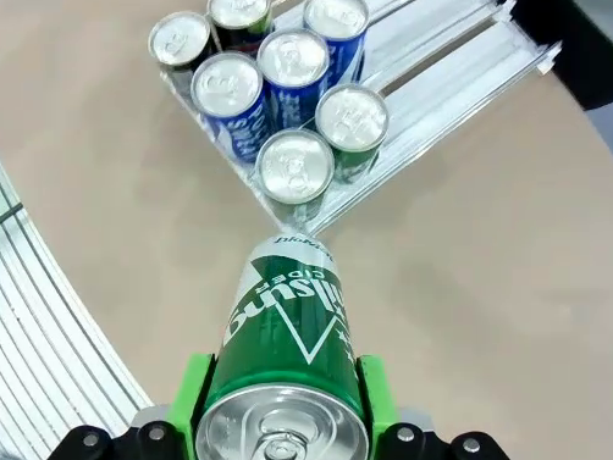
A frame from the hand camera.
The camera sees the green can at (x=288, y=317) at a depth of 133 mm.
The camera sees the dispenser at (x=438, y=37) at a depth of 452 mm.
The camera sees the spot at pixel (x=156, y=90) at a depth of 451 mm.
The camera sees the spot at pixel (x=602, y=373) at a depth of 412 mm.
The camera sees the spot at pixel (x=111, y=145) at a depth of 444 mm.
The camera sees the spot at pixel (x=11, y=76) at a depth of 457 mm.
